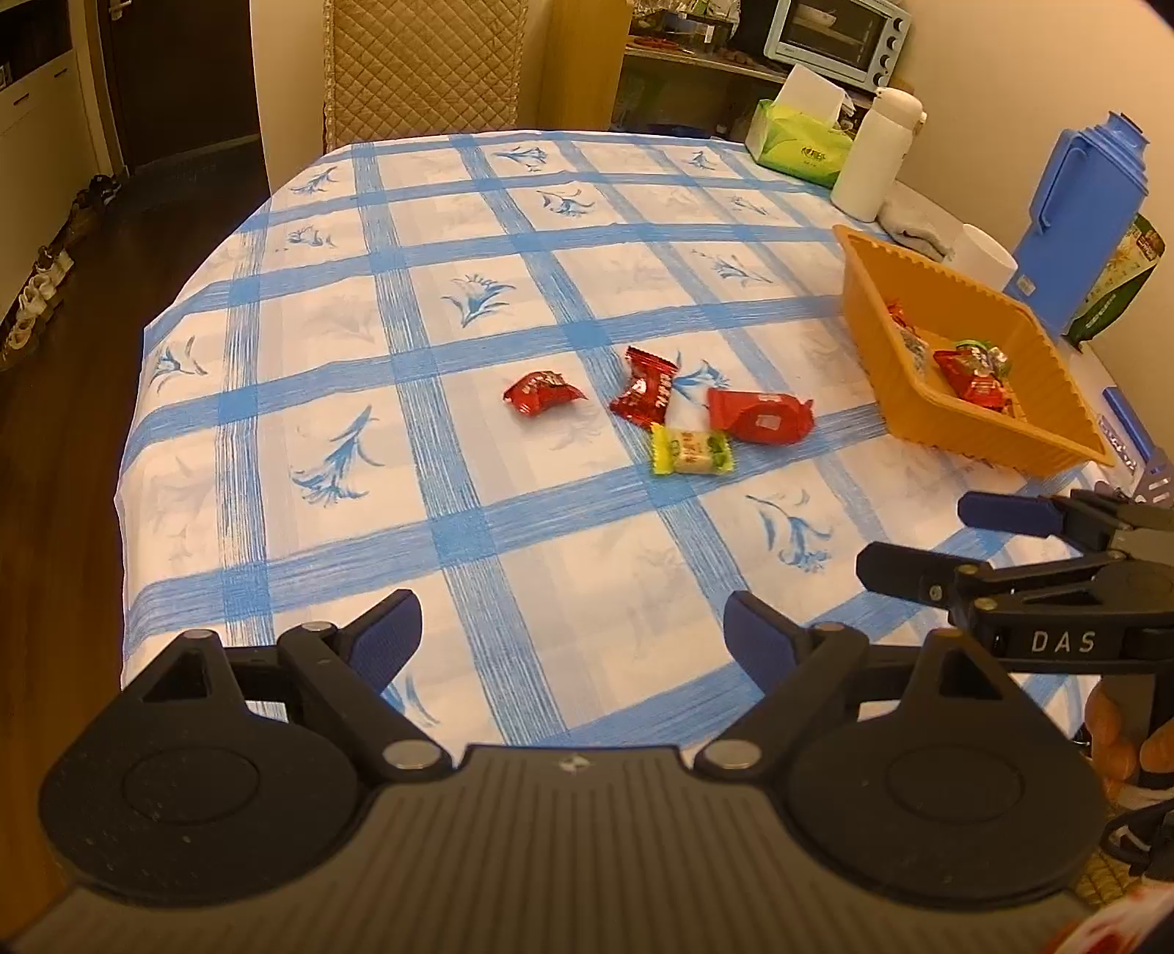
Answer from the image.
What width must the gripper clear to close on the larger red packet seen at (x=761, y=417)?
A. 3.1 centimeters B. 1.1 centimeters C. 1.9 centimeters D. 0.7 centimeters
A.
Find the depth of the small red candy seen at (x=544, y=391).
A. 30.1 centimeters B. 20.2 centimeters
A.
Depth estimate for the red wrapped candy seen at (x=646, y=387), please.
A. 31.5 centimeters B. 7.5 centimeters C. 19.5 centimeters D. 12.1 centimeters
A.
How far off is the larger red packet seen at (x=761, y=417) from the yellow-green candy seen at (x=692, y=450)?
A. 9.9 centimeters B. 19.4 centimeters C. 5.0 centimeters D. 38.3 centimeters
C.
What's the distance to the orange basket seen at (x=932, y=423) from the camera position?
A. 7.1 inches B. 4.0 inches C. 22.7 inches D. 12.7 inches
D.
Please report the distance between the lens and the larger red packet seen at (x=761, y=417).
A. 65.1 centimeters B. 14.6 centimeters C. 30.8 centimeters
C.
